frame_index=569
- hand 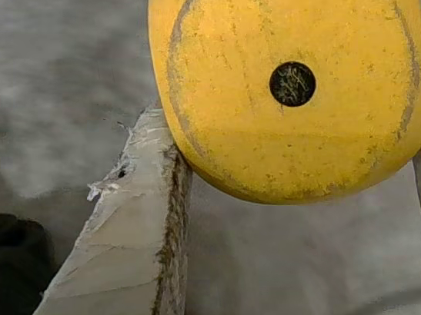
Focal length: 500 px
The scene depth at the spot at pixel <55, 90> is 54.9 centimeters.
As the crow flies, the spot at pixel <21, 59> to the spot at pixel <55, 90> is 4.8 centimeters.
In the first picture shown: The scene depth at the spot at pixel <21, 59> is 54.8 centimeters.
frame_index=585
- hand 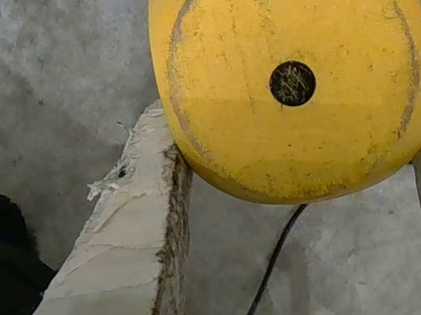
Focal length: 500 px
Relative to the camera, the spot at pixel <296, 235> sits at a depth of 53.5 centimeters.
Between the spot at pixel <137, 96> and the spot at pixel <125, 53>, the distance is 4.6 centimeters.
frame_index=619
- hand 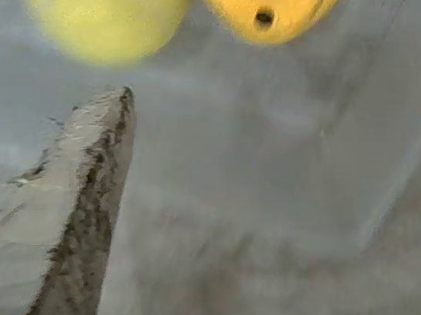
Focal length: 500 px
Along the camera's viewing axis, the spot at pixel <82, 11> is 20.2 centimeters out.
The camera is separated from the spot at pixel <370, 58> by 25.4 centimeters.
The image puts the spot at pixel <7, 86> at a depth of 29.0 centimeters.
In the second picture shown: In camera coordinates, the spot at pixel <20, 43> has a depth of 54.0 centimeters.
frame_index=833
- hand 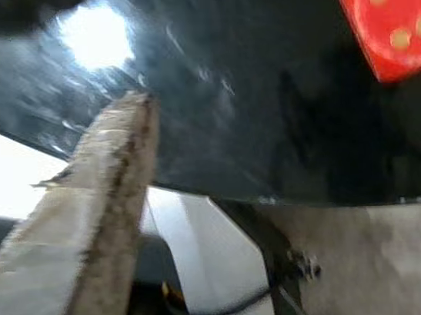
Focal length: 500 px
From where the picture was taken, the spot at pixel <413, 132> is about 24.9 centimeters away.
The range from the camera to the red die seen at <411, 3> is 19.9 centimeters.
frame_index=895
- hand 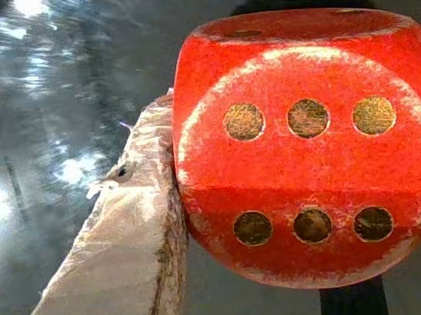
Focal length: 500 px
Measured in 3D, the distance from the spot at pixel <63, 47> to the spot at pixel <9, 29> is 1.9 centimeters.
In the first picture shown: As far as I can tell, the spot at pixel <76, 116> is 55.1 centimeters from the camera.
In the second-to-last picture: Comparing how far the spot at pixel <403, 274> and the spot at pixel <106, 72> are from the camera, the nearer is the spot at pixel <106, 72>.
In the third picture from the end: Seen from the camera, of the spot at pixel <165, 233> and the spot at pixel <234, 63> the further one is the spot at pixel <165, 233>.
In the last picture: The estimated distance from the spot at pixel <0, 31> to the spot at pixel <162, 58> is 5.5 centimeters.
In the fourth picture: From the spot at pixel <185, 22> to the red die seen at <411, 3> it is 12.5 centimeters.
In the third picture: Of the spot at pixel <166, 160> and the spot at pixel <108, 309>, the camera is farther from the spot at pixel <108, 309>.
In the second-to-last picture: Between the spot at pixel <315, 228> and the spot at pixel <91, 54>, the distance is 50.0 centimeters.
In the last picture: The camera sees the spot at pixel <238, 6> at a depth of 15.1 centimeters.
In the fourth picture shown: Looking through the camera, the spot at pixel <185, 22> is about 27.5 centimeters away.
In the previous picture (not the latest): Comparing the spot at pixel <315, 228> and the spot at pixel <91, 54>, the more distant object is the spot at pixel <315, 228>.
